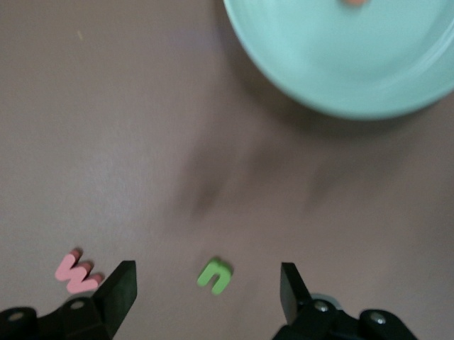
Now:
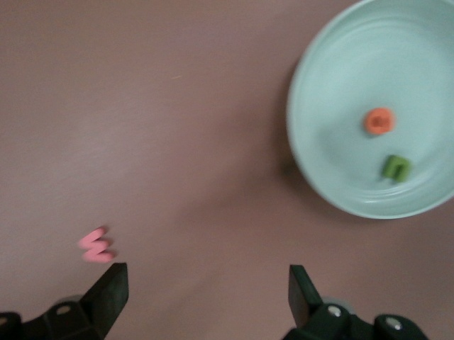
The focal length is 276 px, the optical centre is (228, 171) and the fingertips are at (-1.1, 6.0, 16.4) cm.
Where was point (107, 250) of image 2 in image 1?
[91, 274]
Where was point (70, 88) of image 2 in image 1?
out of view
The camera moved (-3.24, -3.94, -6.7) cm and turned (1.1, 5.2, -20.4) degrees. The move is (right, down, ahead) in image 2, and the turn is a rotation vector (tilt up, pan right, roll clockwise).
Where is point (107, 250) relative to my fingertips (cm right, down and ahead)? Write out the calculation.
Match in image 1: (91, 274)
Lens distortion: small
With the camera's turn undone = (91, 274) rotated by (-1.1, -5.2, 20.4) degrees = (27, 224)
Disparity in x = 27 - 107 = -80 px
Pixels from centre = 27 - 228 = -201 px
Depth = (focal length * move right - pixels from centre * move ahead) / disparity = (276 * (-3.24) - (-201) * (-6.7)) / (-80) = (-894.24 - 1346.7) / (-80) = -2240.94 / (-80) = 28.0 cm
Right of the camera: about -12.5 cm
Down from the camera: about 8.2 cm
Offset = (right, down, depth) - fingertips = (-12.5, 8.2, 28.0) - (-1.1, 6.0, 16.4) = (-11.4, 2.2, 11.6) cm
Between the fingers? no
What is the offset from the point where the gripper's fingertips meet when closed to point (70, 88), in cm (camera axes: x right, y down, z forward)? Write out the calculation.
Match in image 1: out of view, so can't triangulate
Estimated depth: about 25.2 cm
Right of the camera: about -14.6 cm
Down from the camera: about -7.6 cm
Offset = (right, down, depth) - fingertips = (-14.6, -7.6, 25.2) - (-1.1, 6.0, 16.4) = (-13.5, -13.6, 8.8) cm
Between the fingers? no
